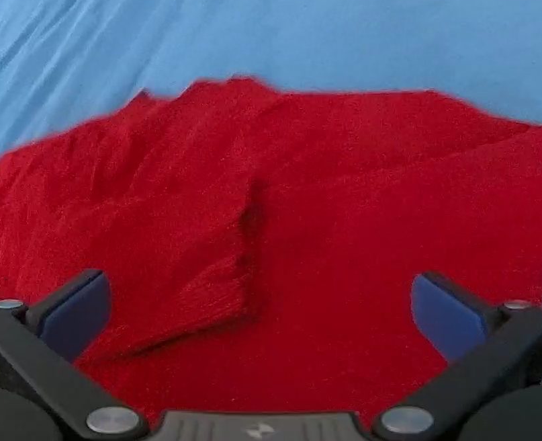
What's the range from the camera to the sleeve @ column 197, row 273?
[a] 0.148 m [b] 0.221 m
b
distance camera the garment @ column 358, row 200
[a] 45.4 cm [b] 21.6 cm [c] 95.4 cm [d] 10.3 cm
b
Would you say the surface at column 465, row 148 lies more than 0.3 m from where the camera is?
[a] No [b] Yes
a
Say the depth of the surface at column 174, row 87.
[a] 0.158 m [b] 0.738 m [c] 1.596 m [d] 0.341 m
d
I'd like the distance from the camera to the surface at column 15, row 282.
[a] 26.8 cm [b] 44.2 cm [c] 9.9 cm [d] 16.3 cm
a
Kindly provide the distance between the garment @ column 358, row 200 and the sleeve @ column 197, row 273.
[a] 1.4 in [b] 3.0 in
b
